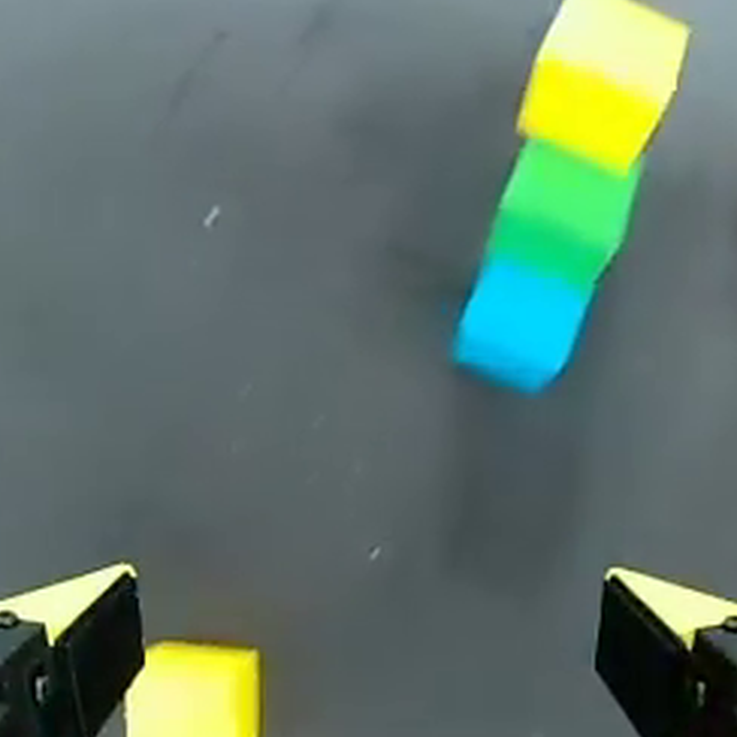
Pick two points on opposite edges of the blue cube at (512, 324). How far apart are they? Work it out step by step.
True span ≈ 3.2 cm
Edges: (465, 306), (573, 347)
Span in pixels = sqrt((573 - 465)^2 + (347 - 306)^2) = 116 px
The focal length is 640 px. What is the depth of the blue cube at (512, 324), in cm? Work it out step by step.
Distance from the camera = focal length * true span / span in pixels = 640 * 3.2 / 116 = 17.7 cm
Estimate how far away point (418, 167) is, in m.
0.218
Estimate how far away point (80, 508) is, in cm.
18.5
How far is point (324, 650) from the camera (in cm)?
17.2
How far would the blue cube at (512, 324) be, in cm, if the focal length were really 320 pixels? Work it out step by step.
Distance from the camera = focal length * true span / span in pixels = 320 * 3.2 / 116 = 8.8 cm
